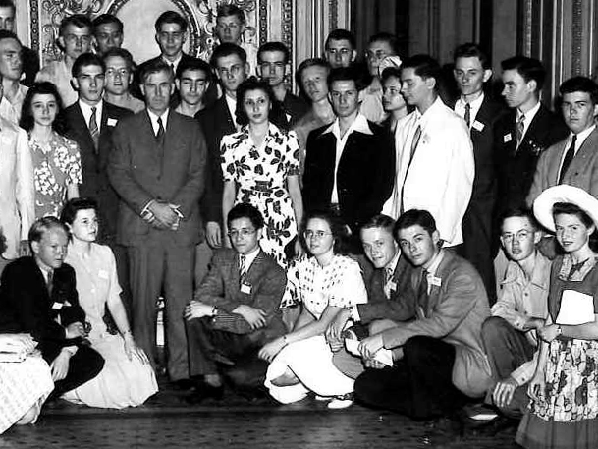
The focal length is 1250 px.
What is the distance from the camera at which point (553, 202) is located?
15.5 feet

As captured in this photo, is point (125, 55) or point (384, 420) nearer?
point (384, 420)

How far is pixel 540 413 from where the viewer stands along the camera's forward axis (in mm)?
4596

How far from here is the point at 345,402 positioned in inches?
212

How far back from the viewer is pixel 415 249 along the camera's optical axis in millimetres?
5157

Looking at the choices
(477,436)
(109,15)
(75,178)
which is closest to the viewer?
(477,436)

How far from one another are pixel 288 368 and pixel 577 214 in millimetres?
1505

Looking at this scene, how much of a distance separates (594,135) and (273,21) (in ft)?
9.71

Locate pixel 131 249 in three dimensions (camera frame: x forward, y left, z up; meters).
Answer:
(5.82, 0.79, -0.12)

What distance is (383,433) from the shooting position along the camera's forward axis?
4.92 meters

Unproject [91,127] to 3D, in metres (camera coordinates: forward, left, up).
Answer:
(5.97, 1.00, 0.47)

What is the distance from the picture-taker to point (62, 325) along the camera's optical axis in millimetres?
5338

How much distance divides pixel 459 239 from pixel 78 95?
2.10m

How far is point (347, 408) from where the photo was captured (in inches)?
212

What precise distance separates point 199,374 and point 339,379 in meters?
0.64

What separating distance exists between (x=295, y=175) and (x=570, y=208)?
1.56 m

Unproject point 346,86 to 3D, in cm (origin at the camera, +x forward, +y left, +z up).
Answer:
(580, -22, 64)

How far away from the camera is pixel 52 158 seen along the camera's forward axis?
5.72m

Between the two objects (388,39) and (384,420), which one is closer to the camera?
(384,420)

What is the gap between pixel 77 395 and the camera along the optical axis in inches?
212

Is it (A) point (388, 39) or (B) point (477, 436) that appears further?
(A) point (388, 39)

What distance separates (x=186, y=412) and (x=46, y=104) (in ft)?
5.20

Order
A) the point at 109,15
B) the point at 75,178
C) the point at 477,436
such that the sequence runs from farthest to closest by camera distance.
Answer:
the point at 109,15 > the point at 75,178 > the point at 477,436
